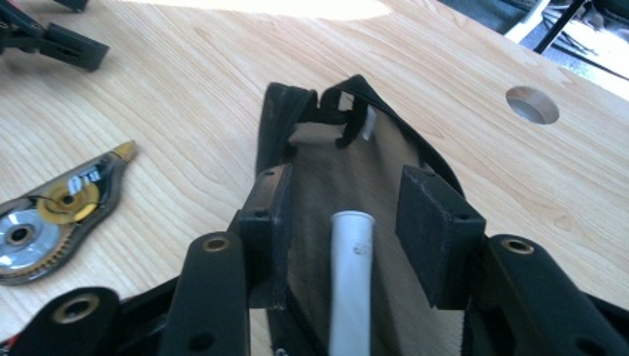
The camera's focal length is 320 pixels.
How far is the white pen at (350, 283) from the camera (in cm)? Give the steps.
Physical size ≈ 2.1 cm
Edge pixels: (331, 283), (370, 283)
Size in pixels = 370 - 331 = 39 px
Distance from the camera = focal length · physical size / size in pixels = 320 · 2.1 / 39 = 17.2 cm
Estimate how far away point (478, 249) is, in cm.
7.5
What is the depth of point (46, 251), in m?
0.173
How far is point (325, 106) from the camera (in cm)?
21.1
